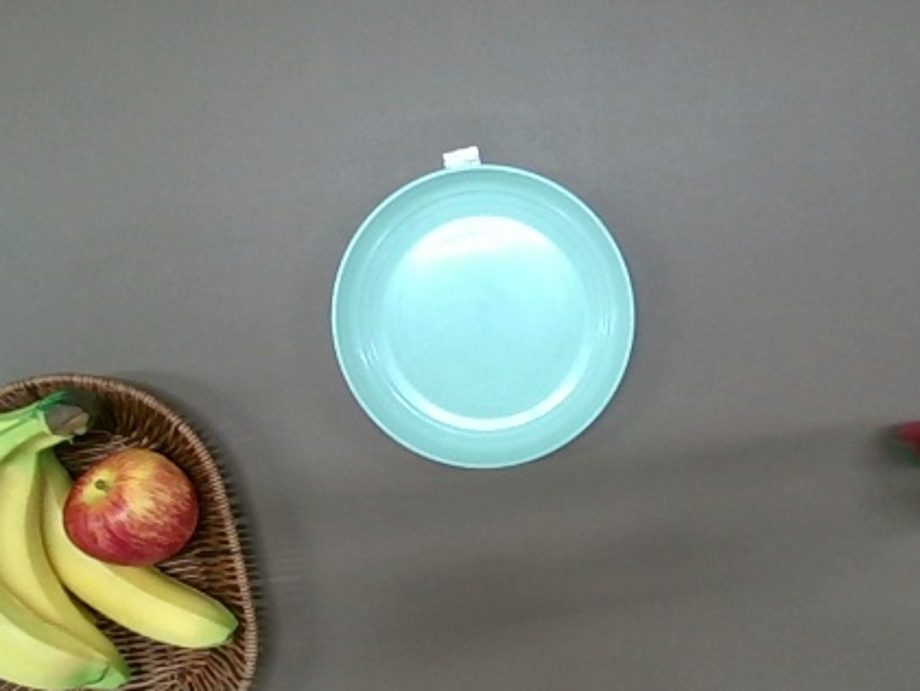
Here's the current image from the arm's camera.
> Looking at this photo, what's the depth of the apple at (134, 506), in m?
0.522 m
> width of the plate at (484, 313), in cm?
19.6 cm
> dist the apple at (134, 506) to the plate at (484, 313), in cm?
25.2 cm
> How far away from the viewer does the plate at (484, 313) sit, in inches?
22.4 in
